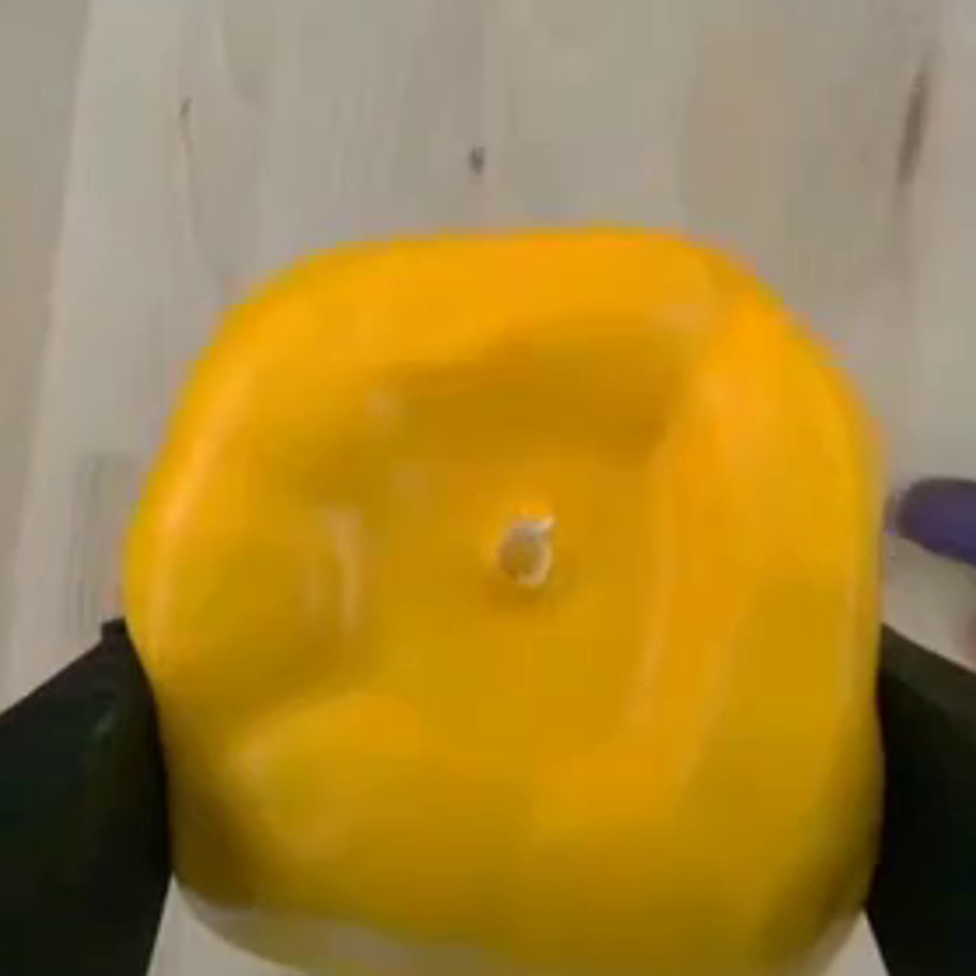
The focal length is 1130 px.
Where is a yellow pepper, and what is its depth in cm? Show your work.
Location: (508, 613)
Edge pixels: (127, 626), (876, 626)
Apparent span = 876 - 127 = 749 px
Actual span ≈ 5.7 cm
Distance from the camera = focal length × actual span / apparent span = 1130 × 5.7 / 749 = 8.6 cm
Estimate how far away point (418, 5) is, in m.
0.252
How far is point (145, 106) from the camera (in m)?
0.264
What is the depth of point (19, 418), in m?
0.264
